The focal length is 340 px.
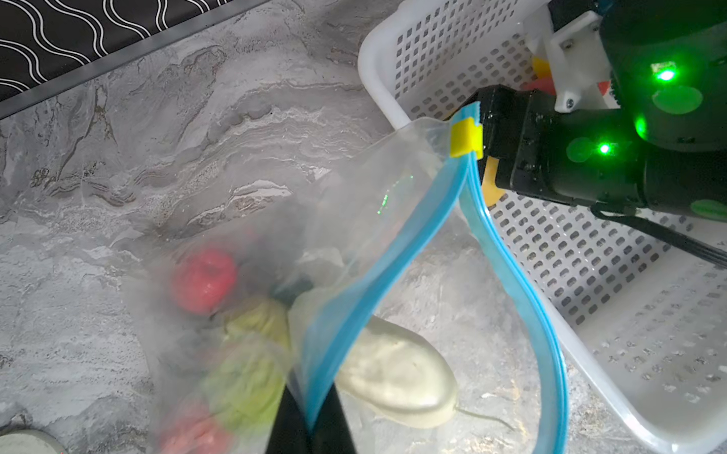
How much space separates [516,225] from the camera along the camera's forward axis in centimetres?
36.8

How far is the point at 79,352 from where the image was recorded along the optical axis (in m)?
0.32

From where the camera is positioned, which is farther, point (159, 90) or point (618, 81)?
point (159, 90)

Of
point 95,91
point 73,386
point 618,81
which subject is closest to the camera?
point 618,81

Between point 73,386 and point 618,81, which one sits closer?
point 618,81

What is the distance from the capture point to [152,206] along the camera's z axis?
338mm

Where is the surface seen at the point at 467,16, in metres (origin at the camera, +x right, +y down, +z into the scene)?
(0.102, -0.197, 0.342)

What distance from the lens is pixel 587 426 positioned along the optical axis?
357 millimetres

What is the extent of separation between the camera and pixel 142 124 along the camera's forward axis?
1.140ft

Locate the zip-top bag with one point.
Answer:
[362, 204]

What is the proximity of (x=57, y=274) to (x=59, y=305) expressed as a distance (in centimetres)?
3.1

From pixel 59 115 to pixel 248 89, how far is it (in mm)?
223

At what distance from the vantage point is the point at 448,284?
361 millimetres

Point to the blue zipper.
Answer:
[384,278]

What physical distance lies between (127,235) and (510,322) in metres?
0.40

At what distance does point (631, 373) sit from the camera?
0.30 meters

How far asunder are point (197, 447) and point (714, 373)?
39.9cm

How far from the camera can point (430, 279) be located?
36.0 cm

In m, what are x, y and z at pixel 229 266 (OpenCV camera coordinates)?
(-0.139, 0.037, 0.338)
